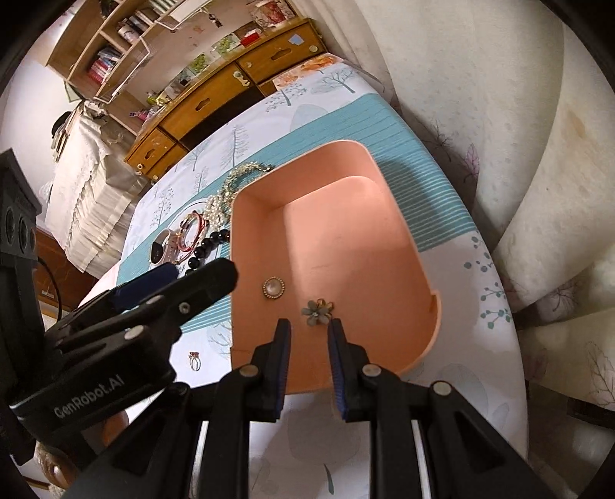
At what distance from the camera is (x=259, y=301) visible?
187 millimetres

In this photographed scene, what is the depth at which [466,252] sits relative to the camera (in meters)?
0.14

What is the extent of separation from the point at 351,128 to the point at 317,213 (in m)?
0.12

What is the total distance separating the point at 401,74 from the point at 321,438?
1.477 ft

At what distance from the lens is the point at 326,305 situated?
17.2 cm

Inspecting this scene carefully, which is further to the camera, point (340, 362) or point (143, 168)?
point (143, 168)

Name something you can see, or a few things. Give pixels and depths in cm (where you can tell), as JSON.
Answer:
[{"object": "round brooch", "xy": [274, 288], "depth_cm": 19.6}, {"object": "flower charm", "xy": [317, 312], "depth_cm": 17.4}, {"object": "peach tray", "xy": [408, 246]}]

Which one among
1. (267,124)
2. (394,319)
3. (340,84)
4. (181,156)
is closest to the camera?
(394,319)

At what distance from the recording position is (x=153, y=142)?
89.2cm

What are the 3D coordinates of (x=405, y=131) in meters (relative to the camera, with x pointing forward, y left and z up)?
(0.198, -0.099, 0.136)

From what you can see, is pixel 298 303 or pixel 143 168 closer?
pixel 298 303

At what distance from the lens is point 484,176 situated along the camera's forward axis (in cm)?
17.3

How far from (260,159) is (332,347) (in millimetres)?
277

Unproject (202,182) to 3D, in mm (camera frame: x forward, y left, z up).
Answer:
(358, 181, 142)

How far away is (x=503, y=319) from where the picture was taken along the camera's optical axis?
0.366 feet

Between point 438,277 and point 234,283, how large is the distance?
0.425ft

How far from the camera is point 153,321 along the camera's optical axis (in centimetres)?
7.0

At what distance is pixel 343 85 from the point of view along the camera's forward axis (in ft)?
0.92
